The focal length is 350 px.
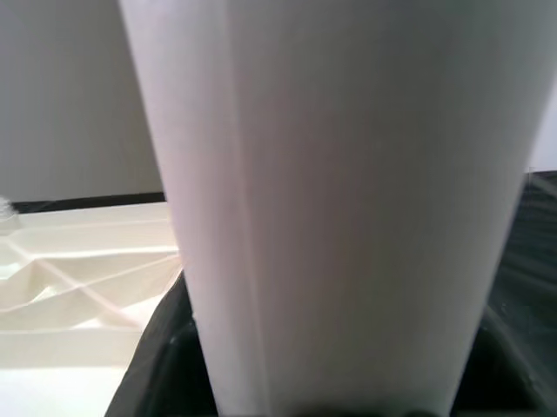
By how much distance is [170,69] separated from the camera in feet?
0.154

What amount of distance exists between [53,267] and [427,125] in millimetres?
338

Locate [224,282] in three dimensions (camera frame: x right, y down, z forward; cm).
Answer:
(-0.9, 1.3, 5.6)

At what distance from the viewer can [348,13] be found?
1.49 inches

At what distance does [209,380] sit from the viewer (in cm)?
6.6

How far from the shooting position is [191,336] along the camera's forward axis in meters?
0.064

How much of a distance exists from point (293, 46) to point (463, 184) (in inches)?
1.13

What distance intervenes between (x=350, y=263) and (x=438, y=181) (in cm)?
1.6

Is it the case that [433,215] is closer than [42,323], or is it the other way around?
[433,215]

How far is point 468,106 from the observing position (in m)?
0.043

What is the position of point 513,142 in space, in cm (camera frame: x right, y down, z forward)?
(3.1, -0.8, 4.7)

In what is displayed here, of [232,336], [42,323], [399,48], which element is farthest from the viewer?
[42,323]

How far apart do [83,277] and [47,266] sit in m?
0.052

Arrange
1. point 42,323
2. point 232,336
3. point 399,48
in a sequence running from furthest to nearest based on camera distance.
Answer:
point 42,323
point 232,336
point 399,48

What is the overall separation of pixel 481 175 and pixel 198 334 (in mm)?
53

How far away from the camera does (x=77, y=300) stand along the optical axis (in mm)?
249

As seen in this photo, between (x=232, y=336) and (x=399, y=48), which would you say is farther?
(x=232, y=336)

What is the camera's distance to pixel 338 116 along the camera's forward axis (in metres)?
0.043

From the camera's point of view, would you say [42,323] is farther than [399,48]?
Yes

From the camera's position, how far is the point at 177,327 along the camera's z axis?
0.209 feet

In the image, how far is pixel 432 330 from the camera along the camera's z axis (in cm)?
5.7

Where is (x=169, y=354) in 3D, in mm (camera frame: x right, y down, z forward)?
(-20, 26, 61)
